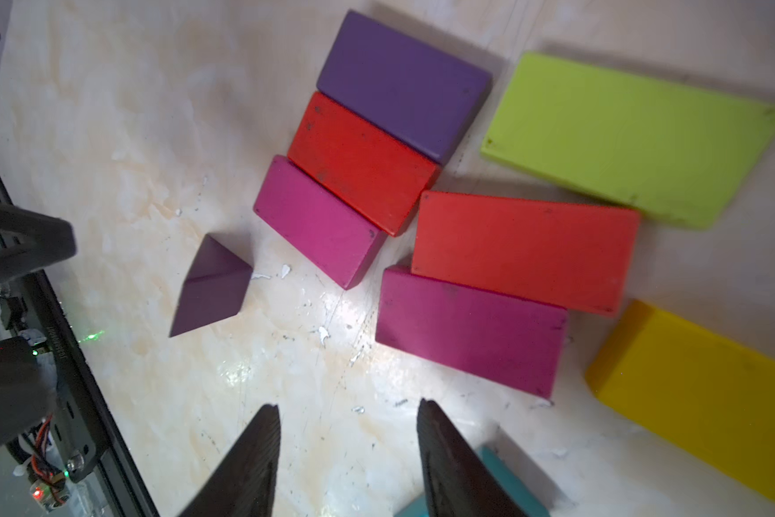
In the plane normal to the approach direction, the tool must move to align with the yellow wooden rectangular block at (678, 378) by 9.3 centimetres right and 2.0 centimetres up.
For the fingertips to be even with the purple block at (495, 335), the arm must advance 1.8 centimetres.
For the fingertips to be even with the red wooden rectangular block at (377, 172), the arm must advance 5.6 centimetres.
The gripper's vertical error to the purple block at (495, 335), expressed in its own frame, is 1.7 centimetres up.
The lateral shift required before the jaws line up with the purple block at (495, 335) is 5.1 centimetres right.
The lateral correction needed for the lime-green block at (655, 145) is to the right.
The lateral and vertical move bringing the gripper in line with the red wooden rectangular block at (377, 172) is 1.1 centimetres right and 6.0 centimetres up.
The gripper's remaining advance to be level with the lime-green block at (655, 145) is 2.6 centimetres.
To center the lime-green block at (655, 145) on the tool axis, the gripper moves 8.7 centimetres right and 7.4 centimetres up.
